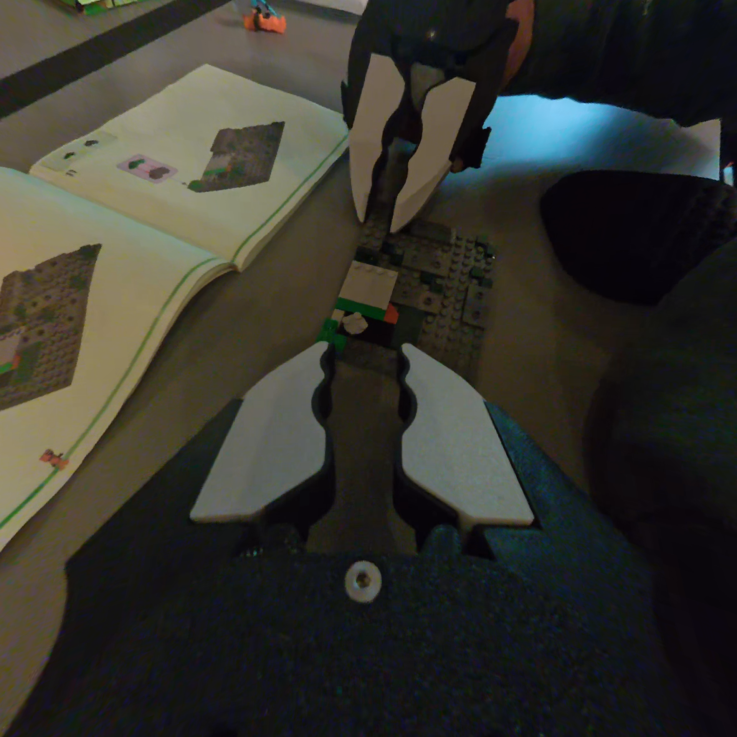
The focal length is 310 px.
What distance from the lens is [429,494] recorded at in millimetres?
67

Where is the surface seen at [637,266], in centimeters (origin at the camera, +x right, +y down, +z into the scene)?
(18.9, -7.2, 21.7)

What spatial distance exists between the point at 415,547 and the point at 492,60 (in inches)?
10.64

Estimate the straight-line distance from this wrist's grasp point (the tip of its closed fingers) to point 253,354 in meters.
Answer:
0.078

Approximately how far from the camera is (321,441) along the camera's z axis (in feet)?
0.260

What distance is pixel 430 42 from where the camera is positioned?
0.179 meters

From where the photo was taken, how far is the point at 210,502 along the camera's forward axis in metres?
0.064

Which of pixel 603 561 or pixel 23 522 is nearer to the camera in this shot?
pixel 603 561

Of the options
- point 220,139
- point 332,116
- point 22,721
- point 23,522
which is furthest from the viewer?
point 332,116

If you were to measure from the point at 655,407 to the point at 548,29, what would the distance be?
10.31 inches

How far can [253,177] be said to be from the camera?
24.1cm

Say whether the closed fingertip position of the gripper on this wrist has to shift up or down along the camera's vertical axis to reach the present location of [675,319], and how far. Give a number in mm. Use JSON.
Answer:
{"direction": "up", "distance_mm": 19}

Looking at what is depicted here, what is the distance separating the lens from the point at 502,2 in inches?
6.62

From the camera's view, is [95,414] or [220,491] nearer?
[220,491]

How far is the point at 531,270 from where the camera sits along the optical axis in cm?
23.0

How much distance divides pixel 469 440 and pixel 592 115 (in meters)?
0.435

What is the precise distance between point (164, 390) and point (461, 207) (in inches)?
9.87

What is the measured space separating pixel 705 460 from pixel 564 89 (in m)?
0.287

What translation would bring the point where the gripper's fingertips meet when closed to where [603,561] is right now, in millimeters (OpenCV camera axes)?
(44, 44, -88)

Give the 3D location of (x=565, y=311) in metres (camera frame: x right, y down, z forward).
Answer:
(0.138, -0.040, 0.217)

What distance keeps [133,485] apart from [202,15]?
49.8 cm

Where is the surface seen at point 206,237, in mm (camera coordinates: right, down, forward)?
(-110, -89, 210)

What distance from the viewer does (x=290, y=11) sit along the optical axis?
1.213 ft

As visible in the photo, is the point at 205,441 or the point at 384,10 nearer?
the point at 205,441

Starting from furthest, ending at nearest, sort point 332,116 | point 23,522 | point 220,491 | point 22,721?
point 332,116 > point 23,522 > point 220,491 > point 22,721

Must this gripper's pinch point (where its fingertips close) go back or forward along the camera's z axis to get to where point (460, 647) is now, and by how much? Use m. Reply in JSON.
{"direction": "back", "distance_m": 0.101}

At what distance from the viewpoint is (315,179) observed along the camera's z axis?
0.806 feet
